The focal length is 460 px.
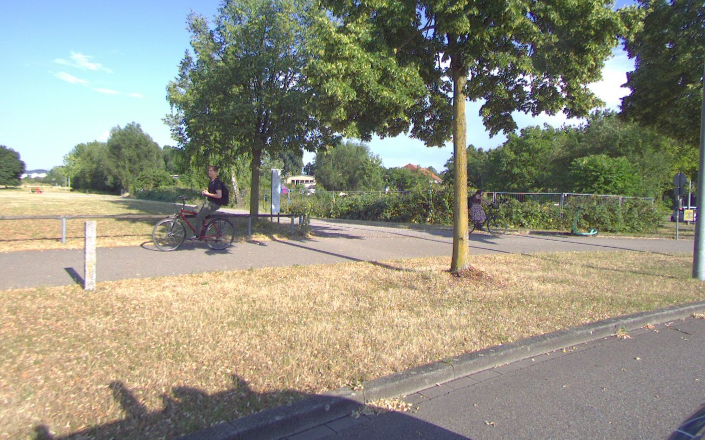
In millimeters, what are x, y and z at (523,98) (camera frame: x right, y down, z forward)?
(3286, -2282, 9121)

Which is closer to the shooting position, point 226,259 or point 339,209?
point 226,259

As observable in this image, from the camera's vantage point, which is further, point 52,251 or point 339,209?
point 339,209

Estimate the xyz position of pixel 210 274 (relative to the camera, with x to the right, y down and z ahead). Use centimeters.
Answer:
(-238, 87, 755)

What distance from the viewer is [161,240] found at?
969cm

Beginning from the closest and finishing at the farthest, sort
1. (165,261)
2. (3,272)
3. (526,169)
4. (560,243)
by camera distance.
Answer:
(3,272) < (165,261) < (560,243) < (526,169)

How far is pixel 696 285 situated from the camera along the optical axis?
27.8ft

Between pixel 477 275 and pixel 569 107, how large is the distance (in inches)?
155

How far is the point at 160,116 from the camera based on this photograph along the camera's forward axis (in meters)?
13.6

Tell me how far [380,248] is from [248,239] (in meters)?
3.52

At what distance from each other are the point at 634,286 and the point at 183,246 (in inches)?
342

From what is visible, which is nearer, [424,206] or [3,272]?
[3,272]

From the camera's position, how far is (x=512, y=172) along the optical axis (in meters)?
61.2

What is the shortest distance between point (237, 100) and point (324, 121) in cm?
780

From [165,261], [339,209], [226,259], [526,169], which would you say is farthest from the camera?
[526,169]

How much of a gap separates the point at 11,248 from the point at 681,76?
58.3 feet

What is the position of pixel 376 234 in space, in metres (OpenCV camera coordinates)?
(0.75, 0.43, 14.87)

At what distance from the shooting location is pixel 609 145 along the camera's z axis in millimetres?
33383

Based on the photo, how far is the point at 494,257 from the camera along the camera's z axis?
1112 cm

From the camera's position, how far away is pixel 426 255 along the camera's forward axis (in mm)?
10846

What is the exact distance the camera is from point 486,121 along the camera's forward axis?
9565mm

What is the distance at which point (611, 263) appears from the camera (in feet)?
37.4

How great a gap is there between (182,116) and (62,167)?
6293cm
